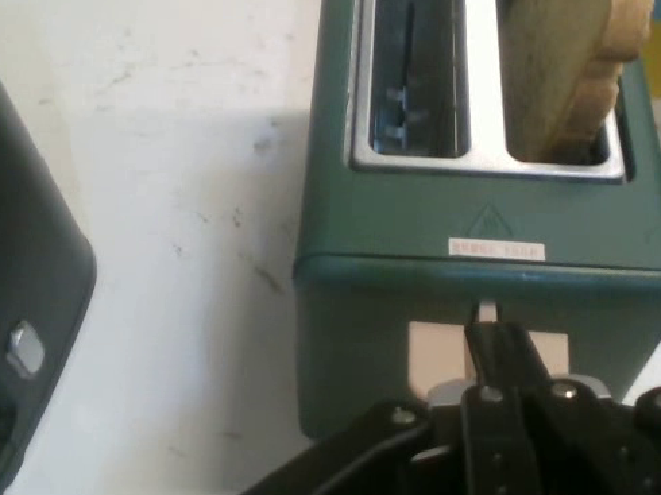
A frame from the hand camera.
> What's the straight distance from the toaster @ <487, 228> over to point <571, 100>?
About 2.3 inches.
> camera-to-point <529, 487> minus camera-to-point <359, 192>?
About -6.4 inches.
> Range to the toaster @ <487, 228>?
About 10.4 inches.
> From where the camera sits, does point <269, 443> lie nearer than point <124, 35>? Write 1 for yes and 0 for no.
1
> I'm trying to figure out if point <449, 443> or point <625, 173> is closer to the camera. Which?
Point <449, 443>.
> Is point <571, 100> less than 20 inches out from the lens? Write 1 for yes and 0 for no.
1
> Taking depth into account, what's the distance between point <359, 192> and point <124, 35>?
About 13.3 inches.
